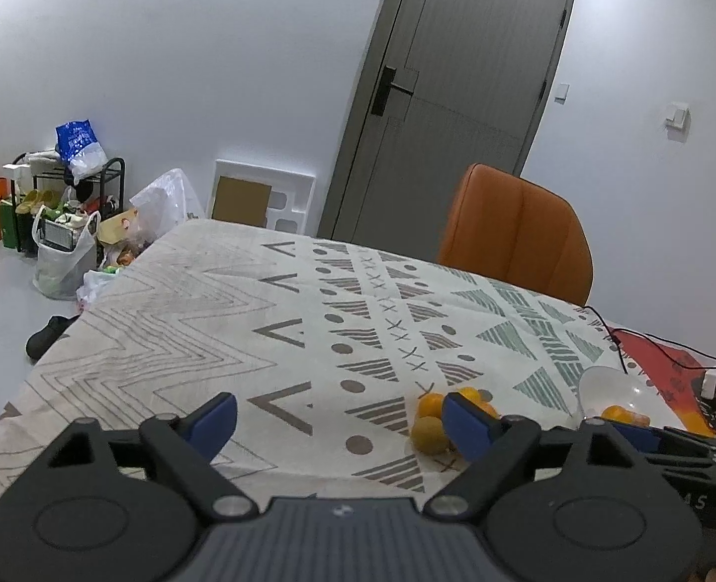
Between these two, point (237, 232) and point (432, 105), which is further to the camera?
point (432, 105)

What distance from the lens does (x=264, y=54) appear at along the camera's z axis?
1.32 metres

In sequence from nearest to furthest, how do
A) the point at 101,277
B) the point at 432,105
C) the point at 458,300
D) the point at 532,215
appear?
the point at 458,300 < the point at 532,215 < the point at 101,277 < the point at 432,105

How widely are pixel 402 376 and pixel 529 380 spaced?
0.507ft

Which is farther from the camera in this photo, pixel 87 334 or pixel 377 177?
pixel 377 177

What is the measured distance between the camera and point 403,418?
0.846 ft

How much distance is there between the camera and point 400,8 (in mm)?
1264

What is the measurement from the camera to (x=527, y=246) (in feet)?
2.76

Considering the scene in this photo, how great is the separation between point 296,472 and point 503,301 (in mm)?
393

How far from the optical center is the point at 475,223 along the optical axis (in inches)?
28.73

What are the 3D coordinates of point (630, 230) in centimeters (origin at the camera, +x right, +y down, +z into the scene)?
(93.7, -22.1, 100.4)

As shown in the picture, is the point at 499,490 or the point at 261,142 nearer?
the point at 499,490

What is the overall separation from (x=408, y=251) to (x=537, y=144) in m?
0.87

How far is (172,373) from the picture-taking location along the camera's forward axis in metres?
0.23

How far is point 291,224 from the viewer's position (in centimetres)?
168.5

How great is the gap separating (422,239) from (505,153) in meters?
0.62

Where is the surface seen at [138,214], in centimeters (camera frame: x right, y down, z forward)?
(-94.3, -34.3, 137.9)

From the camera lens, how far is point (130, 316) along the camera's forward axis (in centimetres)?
26.2

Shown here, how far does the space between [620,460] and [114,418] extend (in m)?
0.25

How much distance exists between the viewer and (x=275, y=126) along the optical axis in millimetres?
1490

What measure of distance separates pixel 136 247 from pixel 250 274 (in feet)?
4.64

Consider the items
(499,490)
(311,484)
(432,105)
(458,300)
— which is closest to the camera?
(499,490)

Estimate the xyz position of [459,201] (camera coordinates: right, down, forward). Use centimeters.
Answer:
(20.7, -18.3, 72.0)
